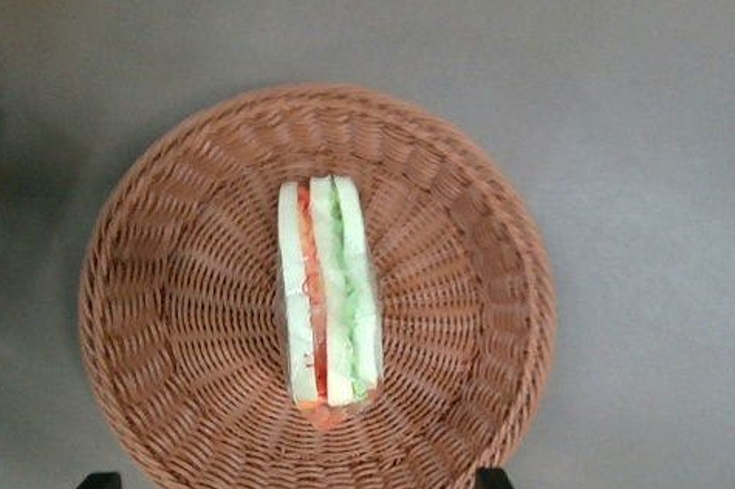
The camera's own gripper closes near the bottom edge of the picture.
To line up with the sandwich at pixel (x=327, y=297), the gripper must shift left.
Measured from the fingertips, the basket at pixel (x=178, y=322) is 28 centimetres away.
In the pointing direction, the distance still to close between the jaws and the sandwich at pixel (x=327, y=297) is 17 centimetres.
